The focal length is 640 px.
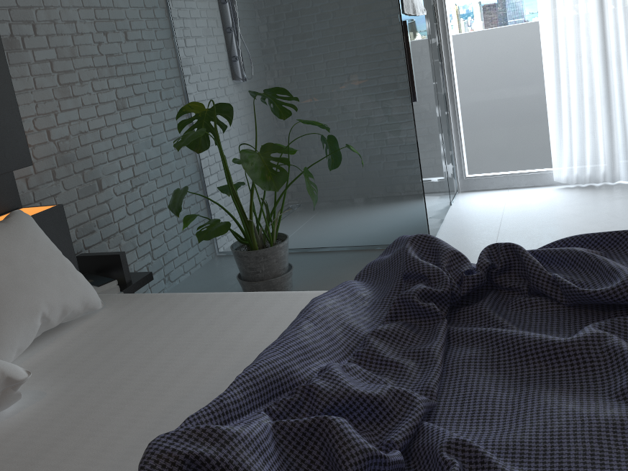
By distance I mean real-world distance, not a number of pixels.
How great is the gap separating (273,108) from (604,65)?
2.24 metres

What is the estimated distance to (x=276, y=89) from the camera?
3.13 metres

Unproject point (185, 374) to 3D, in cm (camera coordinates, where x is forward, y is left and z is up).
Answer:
(168, 33, -36)

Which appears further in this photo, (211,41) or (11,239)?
(211,41)

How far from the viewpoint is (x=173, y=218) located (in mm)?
3727

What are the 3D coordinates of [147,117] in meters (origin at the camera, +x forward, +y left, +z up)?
(3.51, 0.94, 0.66)

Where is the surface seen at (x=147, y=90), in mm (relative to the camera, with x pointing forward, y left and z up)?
(3517, 944, 816)

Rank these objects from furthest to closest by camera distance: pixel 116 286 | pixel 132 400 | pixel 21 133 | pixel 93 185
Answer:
pixel 93 185
pixel 116 286
pixel 21 133
pixel 132 400

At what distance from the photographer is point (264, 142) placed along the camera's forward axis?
3.80 meters

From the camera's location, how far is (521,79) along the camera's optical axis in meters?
4.37

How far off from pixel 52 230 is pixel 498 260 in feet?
5.54

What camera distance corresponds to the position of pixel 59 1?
2894 mm

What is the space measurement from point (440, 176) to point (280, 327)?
251 centimetres

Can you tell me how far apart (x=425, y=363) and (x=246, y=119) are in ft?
8.85

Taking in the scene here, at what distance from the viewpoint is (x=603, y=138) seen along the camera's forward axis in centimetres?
424

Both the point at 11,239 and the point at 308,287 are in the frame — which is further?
the point at 308,287

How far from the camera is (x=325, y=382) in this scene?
1204 mm

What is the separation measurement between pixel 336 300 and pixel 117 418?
583 millimetres

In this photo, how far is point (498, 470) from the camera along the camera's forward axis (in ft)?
3.22

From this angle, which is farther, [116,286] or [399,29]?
[399,29]

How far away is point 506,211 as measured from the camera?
13.3 ft

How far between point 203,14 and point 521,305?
9.35 feet

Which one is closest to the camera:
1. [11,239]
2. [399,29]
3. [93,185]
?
[11,239]
